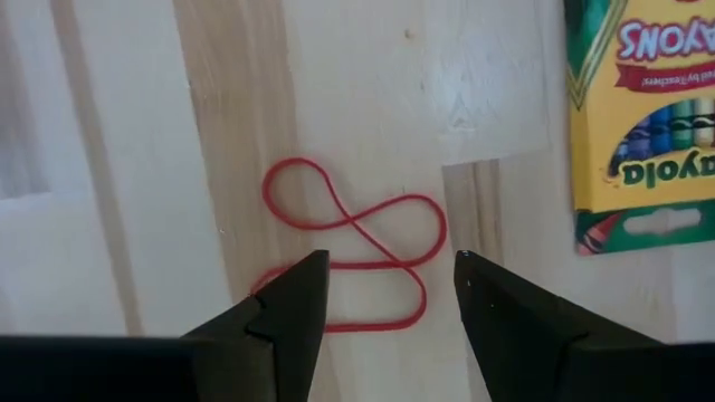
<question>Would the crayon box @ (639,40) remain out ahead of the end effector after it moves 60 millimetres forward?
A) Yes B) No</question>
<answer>B) No</answer>
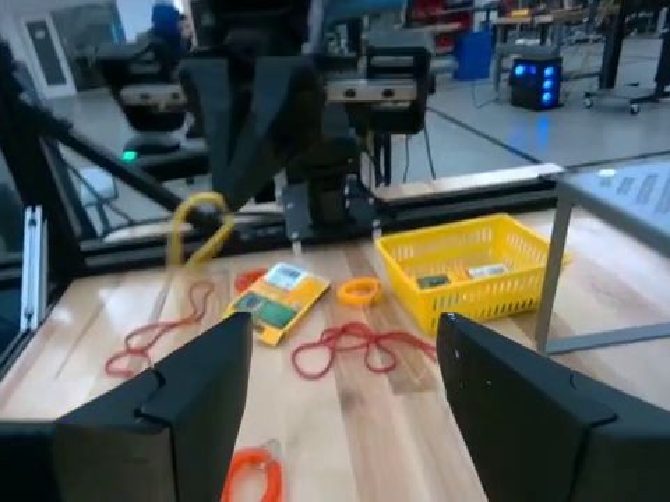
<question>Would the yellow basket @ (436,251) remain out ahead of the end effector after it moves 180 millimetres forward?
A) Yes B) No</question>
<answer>A) Yes</answer>
